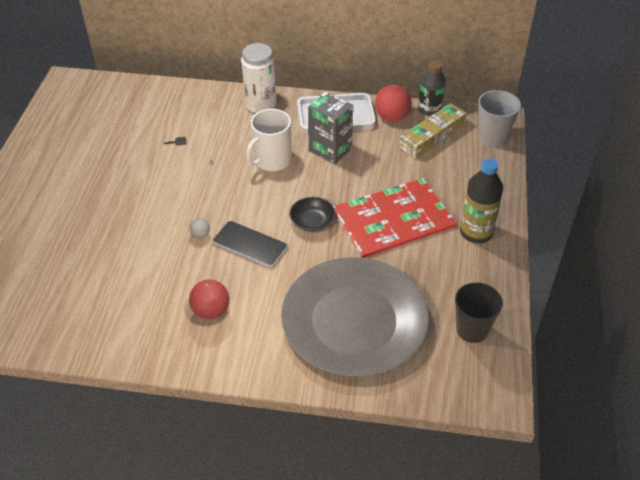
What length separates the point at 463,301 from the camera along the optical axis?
146.8 centimetres

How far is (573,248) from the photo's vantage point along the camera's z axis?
6.996 ft

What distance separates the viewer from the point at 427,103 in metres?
1.864

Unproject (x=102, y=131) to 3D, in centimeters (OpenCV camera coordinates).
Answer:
(-49.3, -24.6, 185.9)

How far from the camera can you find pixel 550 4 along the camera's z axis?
381.5cm

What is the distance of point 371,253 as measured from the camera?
1603 mm

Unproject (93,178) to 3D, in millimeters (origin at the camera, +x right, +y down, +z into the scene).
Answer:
(-485, -132, 1756)

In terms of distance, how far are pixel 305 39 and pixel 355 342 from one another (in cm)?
99.8

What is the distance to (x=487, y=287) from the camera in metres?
1.447

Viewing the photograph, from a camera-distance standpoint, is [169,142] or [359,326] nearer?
[359,326]

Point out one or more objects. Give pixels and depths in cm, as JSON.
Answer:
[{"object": "bottle", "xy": [431, 89], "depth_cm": 183.3}, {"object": "mug", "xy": [270, 145], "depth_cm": 171.4}]

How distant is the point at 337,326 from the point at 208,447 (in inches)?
39.07

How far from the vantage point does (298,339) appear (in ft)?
4.772

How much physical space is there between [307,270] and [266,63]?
0.520 metres

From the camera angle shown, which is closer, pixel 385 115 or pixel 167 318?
pixel 167 318

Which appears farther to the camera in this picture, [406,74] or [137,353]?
[406,74]

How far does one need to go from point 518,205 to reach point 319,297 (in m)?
0.478

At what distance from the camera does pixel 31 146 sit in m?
1.826
